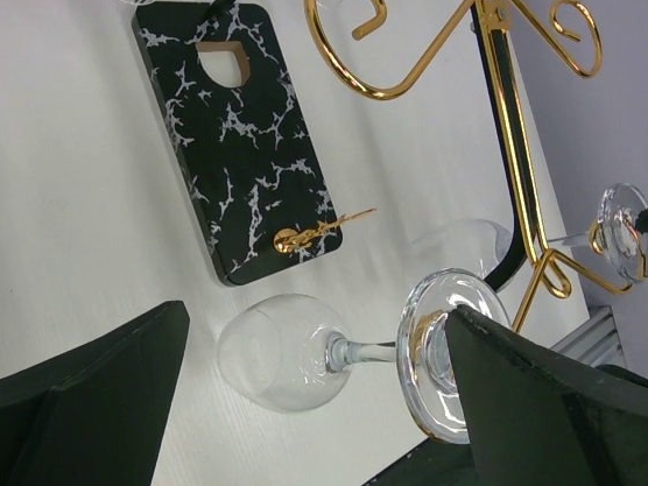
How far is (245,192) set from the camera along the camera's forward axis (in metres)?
0.418

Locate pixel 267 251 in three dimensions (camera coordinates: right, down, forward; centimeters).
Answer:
(-5.2, 0.8, 42.1)

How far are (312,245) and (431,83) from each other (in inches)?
12.94

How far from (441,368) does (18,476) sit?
14.5 centimetres

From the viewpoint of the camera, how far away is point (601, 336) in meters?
0.787

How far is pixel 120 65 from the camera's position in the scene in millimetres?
390

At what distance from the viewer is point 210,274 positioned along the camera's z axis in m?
0.403

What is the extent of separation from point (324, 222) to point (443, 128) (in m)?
0.269

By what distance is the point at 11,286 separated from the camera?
316 millimetres

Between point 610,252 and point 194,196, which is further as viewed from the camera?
point 194,196

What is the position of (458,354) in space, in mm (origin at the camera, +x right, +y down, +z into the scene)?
(41, 34, 138)

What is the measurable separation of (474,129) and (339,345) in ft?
1.682

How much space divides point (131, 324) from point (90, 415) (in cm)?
3.6

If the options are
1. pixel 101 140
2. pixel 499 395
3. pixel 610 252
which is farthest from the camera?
pixel 101 140

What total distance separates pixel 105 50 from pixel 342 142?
252mm

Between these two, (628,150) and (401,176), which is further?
(628,150)

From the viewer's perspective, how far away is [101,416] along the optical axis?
0.091 m

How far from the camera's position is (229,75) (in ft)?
1.447

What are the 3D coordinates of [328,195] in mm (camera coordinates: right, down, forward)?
(4, -49, 475)

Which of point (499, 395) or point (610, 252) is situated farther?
point (610, 252)

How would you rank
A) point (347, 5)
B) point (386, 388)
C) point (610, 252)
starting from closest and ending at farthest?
point (610, 252) < point (386, 388) < point (347, 5)

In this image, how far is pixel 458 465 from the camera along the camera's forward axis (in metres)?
0.534

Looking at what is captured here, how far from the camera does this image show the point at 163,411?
0.127 metres
